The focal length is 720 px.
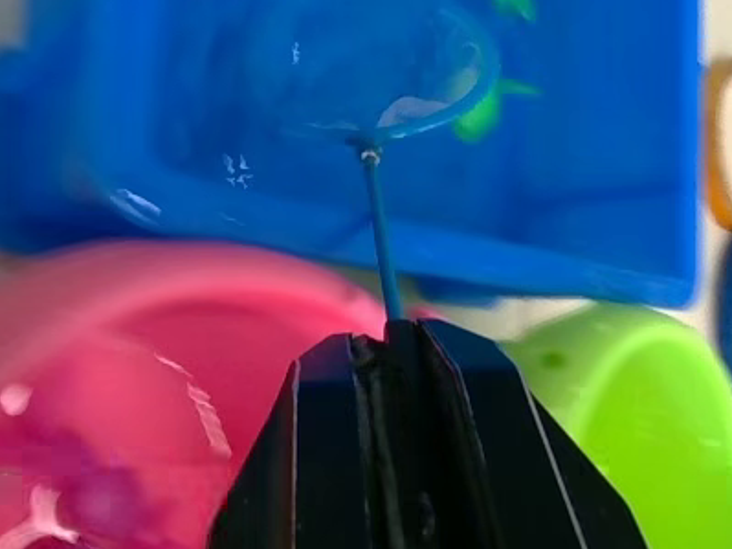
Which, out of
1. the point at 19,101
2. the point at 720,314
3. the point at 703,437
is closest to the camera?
the point at 19,101

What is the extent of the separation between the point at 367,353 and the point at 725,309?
39.8cm

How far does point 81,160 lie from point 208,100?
7.5cm

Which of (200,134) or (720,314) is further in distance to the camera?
(720,314)

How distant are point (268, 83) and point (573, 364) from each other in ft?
0.353

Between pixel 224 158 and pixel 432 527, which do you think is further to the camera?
pixel 224 158

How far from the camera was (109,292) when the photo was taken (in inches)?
4.88

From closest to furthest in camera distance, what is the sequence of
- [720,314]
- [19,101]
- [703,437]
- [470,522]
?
1. [470,522]
2. [19,101]
3. [703,437]
4. [720,314]

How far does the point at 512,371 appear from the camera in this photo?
7.5 cm

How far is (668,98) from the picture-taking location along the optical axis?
0.796ft

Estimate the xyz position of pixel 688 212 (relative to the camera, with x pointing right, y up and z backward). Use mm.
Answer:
(105, 20, -237)

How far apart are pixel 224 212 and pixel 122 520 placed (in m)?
0.086

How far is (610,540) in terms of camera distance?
2.36 inches

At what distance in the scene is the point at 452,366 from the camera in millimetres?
73

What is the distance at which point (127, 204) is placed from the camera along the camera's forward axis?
11.5cm

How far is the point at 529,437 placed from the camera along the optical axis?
0.066 m

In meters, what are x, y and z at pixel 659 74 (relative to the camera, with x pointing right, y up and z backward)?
(0.099, 0.067, -0.245)

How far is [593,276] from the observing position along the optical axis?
8.23 inches

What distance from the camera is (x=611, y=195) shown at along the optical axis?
0.821 ft

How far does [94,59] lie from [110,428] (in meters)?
0.087

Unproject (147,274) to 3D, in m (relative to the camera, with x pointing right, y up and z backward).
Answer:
(-0.038, 0.000, -0.125)

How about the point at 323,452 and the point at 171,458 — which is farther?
the point at 171,458

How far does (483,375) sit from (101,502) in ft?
0.403
